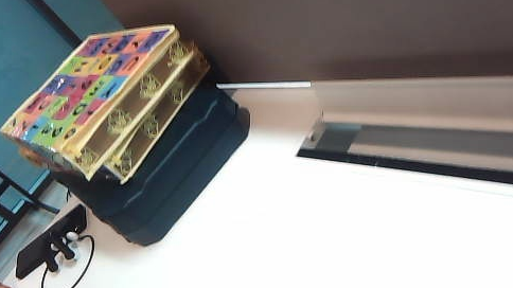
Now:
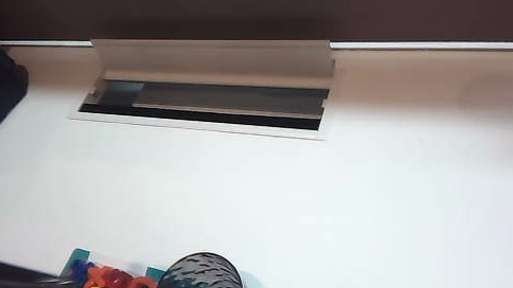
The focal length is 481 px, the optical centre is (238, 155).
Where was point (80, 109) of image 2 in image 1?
[298, 154]
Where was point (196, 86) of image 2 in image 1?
[428, 131]
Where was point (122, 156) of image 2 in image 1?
[340, 209]
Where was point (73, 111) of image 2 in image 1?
[292, 156]
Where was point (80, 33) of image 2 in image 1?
[299, 75]
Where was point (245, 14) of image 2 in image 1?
[497, 44]
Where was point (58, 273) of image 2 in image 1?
out of view
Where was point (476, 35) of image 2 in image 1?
out of view
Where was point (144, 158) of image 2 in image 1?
[365, 214]
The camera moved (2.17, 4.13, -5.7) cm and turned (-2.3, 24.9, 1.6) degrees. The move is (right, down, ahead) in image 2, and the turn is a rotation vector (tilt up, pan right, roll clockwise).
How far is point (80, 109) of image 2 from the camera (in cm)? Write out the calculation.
Same point in image 1: (298, 154)
Lens distortion: small
With the camera's turn undone = (298, 154) rotated by (2.3, -24.9, -1.6) degrees = (83, 135)
Shift in y = 135 - 109 = 26 px
Pixels from centre = 135 - 155 = -20 px
Depth = (focal length * move down - pixels from centre * move ahead) / shift = (481 * 4.13 - (-20) * (-5.7)) / 26 = (1986.53 - 114) / 26 = 1872.53 / 26 = 72.0 cm
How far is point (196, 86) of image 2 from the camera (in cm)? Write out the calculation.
Same point in image 1: (428, 131)
Lens distortion: small
With the camera's turn undone = (428, 131) rotated by (2.3, -24.9, -1.6) degrees = (209, 111)
Shift in y = 111 - 86 = 25 px
Pixels from centre = 111 - 155 = -44 px
Depth = (focal length * move down - pixels from centre * move ahead) / shift = (481 * 4.13 - (-44) * (-5.7)) / 25 = (1986.53 - 250.8) / 25 = 1735.73 / 25 = 69.4 cm
